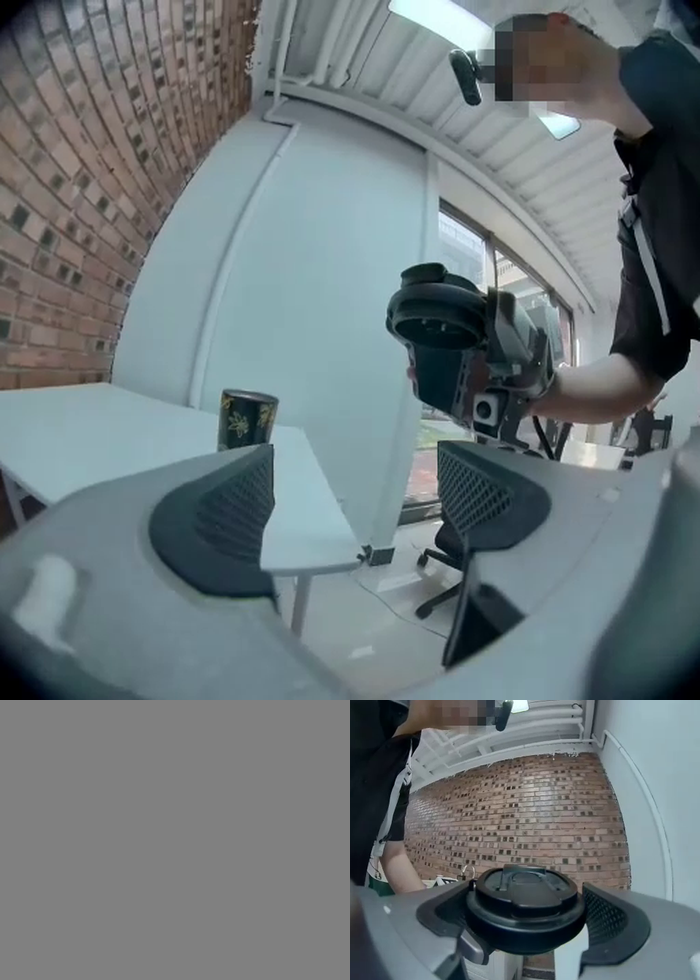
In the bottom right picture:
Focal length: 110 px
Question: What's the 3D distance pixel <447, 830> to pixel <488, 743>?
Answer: ~60.7 inches

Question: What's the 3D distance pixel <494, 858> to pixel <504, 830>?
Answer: ~10.6 inches

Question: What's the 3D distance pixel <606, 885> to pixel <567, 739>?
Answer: ~62.7 inches

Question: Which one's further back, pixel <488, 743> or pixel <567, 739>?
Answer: pixel <488, 743>

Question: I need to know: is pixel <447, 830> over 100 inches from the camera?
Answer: no

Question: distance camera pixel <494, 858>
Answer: ~38.5 inches

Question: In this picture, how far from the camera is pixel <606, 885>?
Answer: ~28.3 inches

